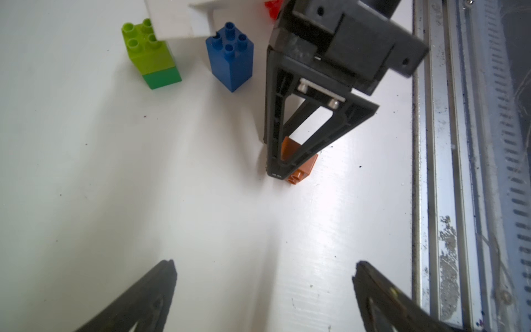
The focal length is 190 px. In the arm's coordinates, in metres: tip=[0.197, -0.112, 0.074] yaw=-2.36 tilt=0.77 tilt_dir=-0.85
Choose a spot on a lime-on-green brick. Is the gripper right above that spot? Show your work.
Lime-on-green brick: pixel (150, 56)
Spot straight below the gripper: (259, 252)
Error right in the picture: about -0.096 m
Error up in the picture: about 0.150 m
Picture right, in the arm's axes = (cos(yaw), sin(yaw)) = (cos(-2.36), sin(-2.36)) = (-0.710, -0.704)
Picture up, in the arm's axes = (-sin(yaw), cos(yaw)) = (0.704, -0.710)
Move = error right * picture right + error up * picture up = -0.096 * (-0.710, -0.704) + 0.150 * (0.704, -0.710) = (0.174, -0.039) m
New position = tip + move = (0.197, -0.112) + (0.174, -0.039) = (0.371, -0.151) m
Length of the move = sqrt(0.174^2 + (-0.039)^2) = 0.178 m
Lined up (within 0.02 m)? 0.178 >= 0.02, so no
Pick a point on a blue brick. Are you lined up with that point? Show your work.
Blue brick: pixel (229, 47)
Spot straight below the gripper: (259, 252)
Error right in the picture: about -0.030 m
Error up in the picture: about 0.163 m
Picture right, in the arm's axes = (cos(yaw), sin(yaw)) = (cos(-2.36), sin(-2.36)) = (-0.710, -0.704)
Picture up, in the arm's axes = (-sin(yaw), cos(yaw)) = (0.704, -0.710)
Move = error right * picture right + error up * picture up = -0.030 * (-0.710, -0.704) + 0.163 * (0.704, -0.710) = (0.136, -0.095) m
New position = tip + move = (0.197, -0.112) + (0.136, -0.095) = (0.333, -0.207) m
Length of the move = sqrt(0.136^2 + (-0.095)^2) = 0.166 m
Lined up (within 0.02 m)? 0.166 >= 0.02, so no
